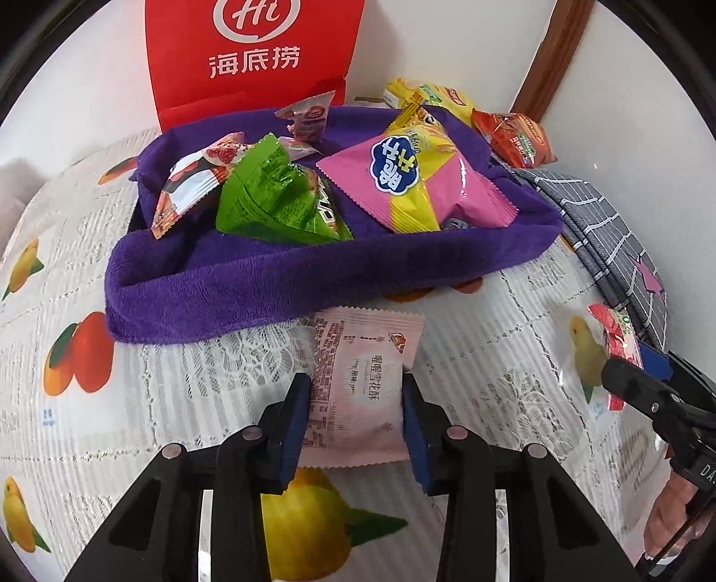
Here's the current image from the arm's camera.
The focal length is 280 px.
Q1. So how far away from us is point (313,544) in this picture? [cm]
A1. Roughly 8.9 cm.

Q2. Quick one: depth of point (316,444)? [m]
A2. 0.107 m from the camera.

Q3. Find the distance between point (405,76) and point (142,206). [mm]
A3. About 464 mm, straight-line.

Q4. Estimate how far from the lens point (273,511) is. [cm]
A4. About 9.5 cm.

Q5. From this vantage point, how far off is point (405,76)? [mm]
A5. 343 mm, roughly.

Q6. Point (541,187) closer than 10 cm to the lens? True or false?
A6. False.

